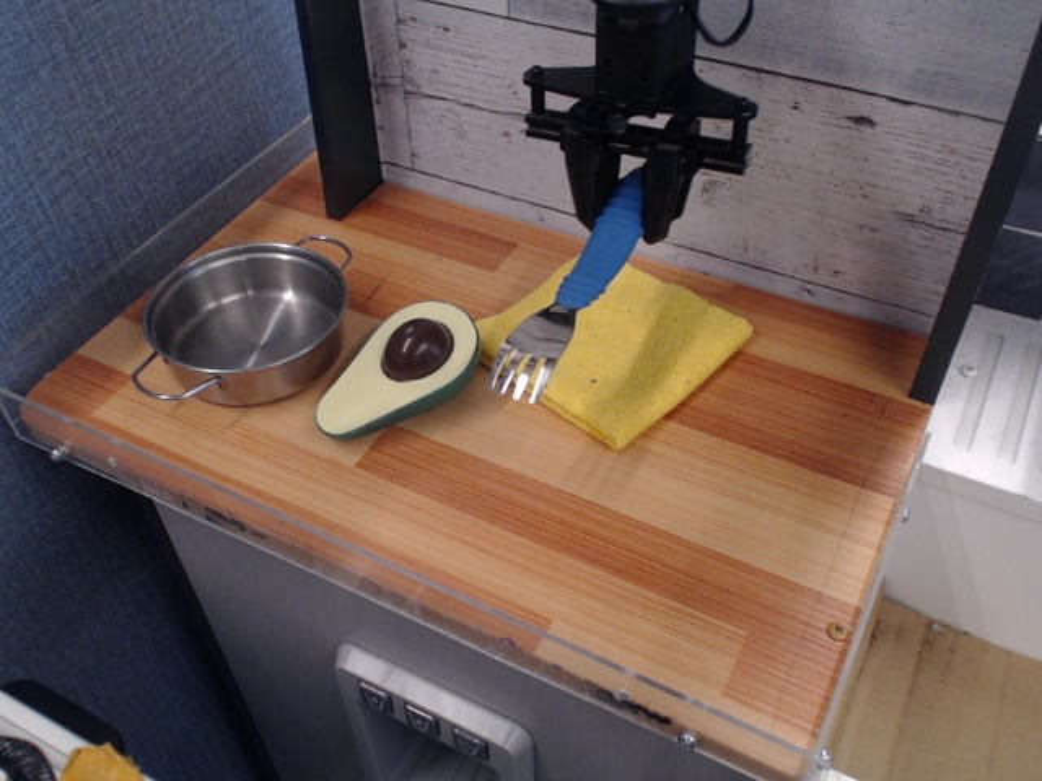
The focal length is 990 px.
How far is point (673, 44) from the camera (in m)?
0.399
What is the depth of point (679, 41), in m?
0.406
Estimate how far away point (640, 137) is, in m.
0.425
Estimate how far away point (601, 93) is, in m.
0.413
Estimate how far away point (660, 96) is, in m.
0.404
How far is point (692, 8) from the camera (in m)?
0.410
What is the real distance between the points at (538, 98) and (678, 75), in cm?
6.3
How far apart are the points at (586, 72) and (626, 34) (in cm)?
4.3
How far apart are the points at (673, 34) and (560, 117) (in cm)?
6.6
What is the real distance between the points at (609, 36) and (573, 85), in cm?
3.4
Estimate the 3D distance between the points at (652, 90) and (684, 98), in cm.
1.7
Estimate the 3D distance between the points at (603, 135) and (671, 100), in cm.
3.6
